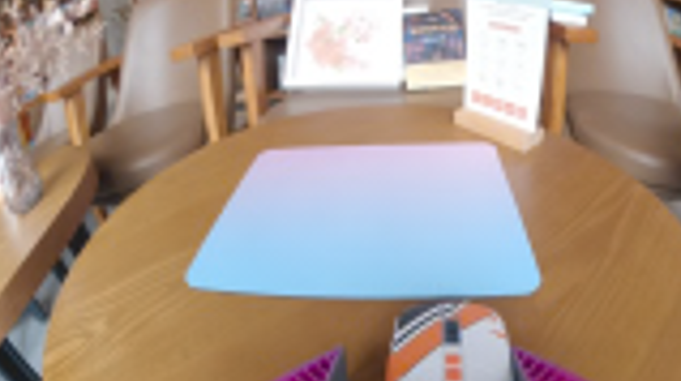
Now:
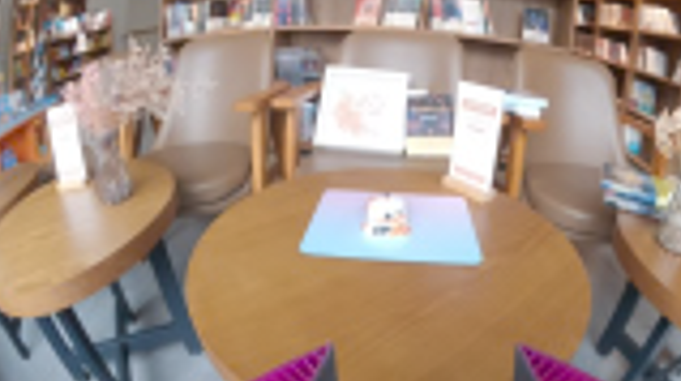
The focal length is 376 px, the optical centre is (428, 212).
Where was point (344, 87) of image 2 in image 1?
[321, 12]
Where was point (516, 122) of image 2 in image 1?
[555, 31]
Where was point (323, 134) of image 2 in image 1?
[295, 73]
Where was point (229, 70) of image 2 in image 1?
[185, 18]
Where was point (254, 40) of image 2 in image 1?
out of view
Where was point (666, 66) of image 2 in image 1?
out of view
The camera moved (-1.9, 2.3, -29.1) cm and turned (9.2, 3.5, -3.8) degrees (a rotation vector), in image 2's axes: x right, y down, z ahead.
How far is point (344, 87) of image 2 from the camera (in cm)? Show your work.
Match in image 1: (321, 12)
Lens distortion: too large to triangulate
Depth by eye ~ 118.4 cm
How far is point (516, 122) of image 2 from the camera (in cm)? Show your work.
Match in image 1: (555, 31)
Lens distortion: too large to triangulate
Depth by eye ~ 97.9 cm
